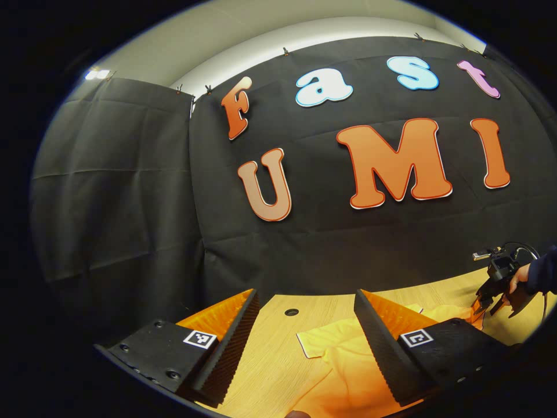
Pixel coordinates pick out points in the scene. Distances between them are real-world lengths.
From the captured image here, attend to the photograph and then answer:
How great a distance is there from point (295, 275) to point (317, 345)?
381 millimetres

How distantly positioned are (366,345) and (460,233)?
0.496 meters

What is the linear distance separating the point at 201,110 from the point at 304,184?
84.0 centimetres

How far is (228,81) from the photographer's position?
0.813m

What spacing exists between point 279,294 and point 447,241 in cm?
75.6

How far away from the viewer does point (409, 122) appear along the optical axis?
45.6cm

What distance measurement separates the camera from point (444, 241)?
0.430 m

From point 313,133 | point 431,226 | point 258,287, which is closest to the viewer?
point 431,226

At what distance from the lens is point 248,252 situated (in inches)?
32.24

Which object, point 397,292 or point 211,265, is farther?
point 211,265

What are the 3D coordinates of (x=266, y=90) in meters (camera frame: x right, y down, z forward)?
(-0.080, -0.629, 0.705)

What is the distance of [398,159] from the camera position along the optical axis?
1.656 ft

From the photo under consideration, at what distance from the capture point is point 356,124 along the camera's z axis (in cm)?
55.6

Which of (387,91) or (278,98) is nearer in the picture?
(387,91)

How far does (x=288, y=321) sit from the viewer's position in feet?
1.814

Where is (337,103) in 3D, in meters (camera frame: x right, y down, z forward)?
(0.206, -0.458, 0.568)

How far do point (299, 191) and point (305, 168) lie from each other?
0.329 ft

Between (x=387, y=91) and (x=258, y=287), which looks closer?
(x=387, y=91)

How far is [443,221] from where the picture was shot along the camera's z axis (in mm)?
429

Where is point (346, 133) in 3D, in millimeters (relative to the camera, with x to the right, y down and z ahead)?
(230, -306, 571)

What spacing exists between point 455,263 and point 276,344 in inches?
27.09

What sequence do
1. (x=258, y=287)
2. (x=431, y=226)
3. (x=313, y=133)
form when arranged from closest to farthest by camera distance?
(x=431, y=226), (x=313, y=133), (x=258, y=287)

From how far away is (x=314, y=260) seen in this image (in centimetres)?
69.8
